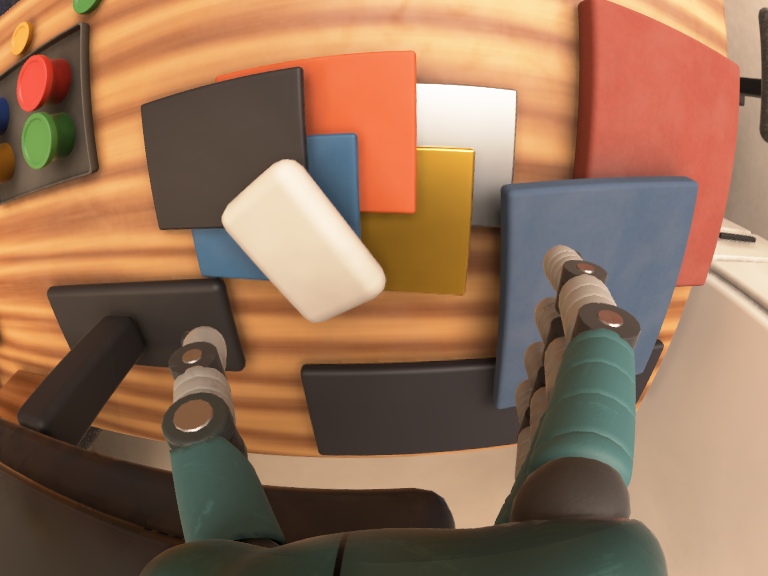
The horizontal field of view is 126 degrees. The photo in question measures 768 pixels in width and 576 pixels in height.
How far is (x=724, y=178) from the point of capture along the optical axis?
237mm

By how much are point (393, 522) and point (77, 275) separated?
1.396 feet

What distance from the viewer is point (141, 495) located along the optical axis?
12.9 centimetres

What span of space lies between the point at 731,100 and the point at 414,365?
461 millimetres

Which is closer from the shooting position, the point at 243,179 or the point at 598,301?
the point at 598,301

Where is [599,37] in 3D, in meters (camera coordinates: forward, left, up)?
(0.190, -0.172, 0.200)

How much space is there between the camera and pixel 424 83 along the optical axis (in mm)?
234

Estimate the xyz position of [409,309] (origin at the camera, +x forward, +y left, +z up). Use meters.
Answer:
(0.333, -0.024, -0.021)

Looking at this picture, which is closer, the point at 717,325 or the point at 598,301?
the point at 598,301

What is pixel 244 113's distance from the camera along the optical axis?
0.719ft

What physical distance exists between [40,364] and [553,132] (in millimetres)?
776

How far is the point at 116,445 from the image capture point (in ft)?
3.19

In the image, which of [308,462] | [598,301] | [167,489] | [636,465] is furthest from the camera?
[308,462]

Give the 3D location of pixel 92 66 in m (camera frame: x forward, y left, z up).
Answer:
(0.204, 0.281, 0.214)

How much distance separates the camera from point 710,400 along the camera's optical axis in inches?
14.14

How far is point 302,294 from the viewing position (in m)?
0.26

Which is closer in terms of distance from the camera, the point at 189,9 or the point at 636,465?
the point at 189,9

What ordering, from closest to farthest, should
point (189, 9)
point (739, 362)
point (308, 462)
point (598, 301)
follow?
point (598, 301)
point (189, 9)
point (739, 362)
point (308, 462)

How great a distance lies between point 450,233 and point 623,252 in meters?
0.15

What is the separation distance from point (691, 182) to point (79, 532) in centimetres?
47.1

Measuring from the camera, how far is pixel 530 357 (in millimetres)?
142

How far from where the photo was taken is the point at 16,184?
241mm

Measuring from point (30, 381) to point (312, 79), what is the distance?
64.0 centimetres
